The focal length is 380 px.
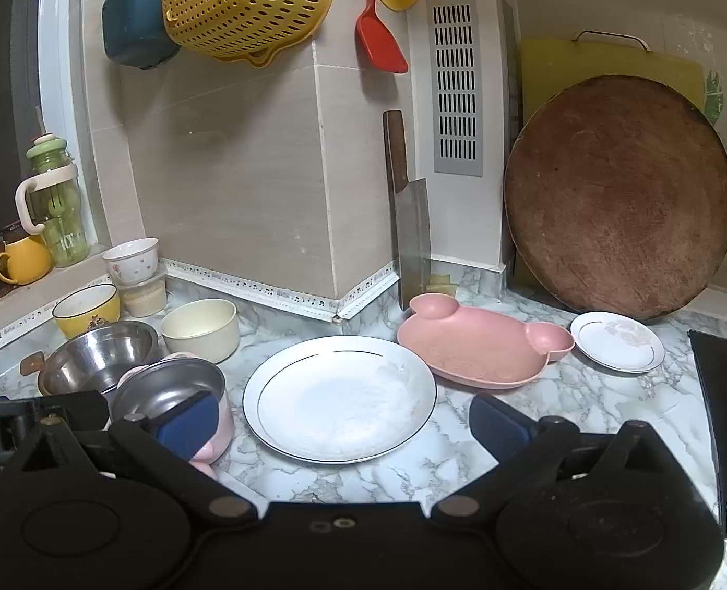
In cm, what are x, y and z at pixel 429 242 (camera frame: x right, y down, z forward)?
(11.0, -8.7, 63.5)

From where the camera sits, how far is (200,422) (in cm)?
11.8

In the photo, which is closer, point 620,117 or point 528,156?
point 620,117

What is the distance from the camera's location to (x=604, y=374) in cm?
43.0

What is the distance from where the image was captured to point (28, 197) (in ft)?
1.576

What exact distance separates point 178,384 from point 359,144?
0.355 m

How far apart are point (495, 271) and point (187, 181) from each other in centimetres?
51.2

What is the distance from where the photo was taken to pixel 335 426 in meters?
0.382

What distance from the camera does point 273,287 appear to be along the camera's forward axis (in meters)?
0.544

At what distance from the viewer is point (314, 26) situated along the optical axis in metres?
0.335

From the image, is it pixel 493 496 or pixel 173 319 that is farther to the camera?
pixel 173 319

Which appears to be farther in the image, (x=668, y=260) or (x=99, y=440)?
(x=668, y=260)

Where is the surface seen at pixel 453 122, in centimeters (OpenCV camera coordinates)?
(14.0, -26.6, 54.6)

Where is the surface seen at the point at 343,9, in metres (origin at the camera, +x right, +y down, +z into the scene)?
(-0.019, -0.342, 0.371)

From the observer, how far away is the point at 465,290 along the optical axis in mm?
642

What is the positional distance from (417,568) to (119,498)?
49 mm

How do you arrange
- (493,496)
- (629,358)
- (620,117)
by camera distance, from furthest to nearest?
(629,358) → (620,117) → (493,496)

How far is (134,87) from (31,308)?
0.444 meters

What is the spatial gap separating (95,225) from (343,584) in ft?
2.829

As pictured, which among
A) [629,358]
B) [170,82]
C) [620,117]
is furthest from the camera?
[170,82]

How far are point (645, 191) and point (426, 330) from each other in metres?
0.381

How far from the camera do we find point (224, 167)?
49.7 centimetres

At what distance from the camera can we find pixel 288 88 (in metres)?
0.390
